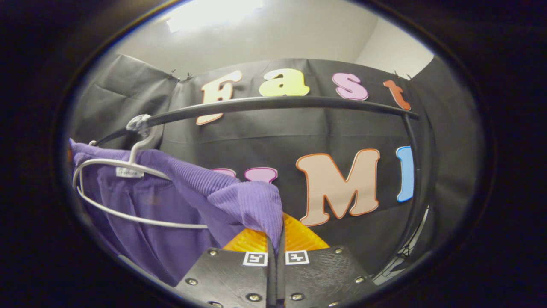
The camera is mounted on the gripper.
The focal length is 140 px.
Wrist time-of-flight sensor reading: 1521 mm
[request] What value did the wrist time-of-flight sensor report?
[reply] The wrist time-of-flight sensor reported 1521 mm.
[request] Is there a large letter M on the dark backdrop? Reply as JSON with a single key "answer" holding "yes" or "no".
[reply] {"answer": "yes"}
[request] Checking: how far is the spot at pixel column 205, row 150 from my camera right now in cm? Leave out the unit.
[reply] 54
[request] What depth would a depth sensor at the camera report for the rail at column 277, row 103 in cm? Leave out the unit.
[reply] 16
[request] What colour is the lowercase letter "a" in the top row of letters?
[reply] Yellow-green
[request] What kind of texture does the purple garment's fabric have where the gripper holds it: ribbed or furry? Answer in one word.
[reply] Ribbed
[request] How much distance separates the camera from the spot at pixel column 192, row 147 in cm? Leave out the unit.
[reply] 55
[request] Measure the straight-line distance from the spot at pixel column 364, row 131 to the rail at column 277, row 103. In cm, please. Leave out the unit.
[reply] 49
